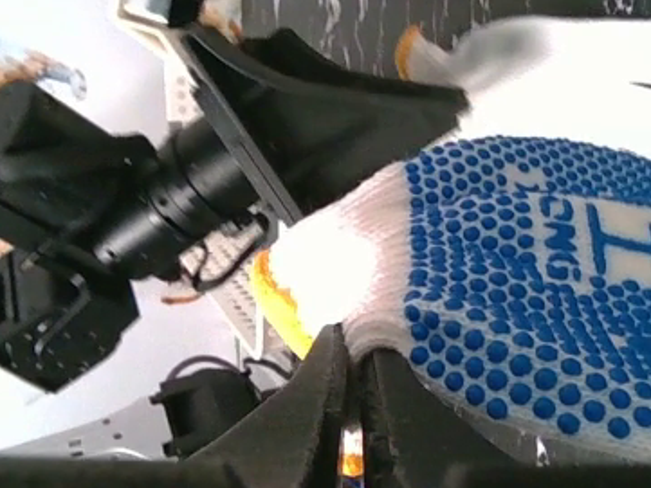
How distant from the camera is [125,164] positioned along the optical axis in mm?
366

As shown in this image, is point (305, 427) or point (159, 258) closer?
point (305, 427)

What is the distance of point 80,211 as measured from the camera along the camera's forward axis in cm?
37.2

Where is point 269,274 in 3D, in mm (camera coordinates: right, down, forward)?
(-14, 8, 181)

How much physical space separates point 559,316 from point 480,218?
31 mm

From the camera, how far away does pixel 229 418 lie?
538mm

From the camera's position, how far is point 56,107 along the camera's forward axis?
343 millimetres

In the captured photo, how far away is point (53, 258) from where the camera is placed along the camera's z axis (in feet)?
1.249

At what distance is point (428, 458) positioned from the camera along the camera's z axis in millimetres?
76

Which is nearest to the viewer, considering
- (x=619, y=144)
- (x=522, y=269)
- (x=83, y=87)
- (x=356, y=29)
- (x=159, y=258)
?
(x=522, y=269)

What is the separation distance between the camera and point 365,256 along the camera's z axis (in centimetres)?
15.3

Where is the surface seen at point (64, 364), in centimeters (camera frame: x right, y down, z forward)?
(-14.7, 6.8, 40.7)

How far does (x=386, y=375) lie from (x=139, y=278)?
315 millimetres

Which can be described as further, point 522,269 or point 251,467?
point 522,269

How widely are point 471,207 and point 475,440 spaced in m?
0.085

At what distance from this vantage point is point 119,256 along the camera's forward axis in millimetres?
387

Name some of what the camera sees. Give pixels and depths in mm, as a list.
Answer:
- blue-dotted glove (641, 312): 143 mm

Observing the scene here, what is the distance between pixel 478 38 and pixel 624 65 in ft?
0.355
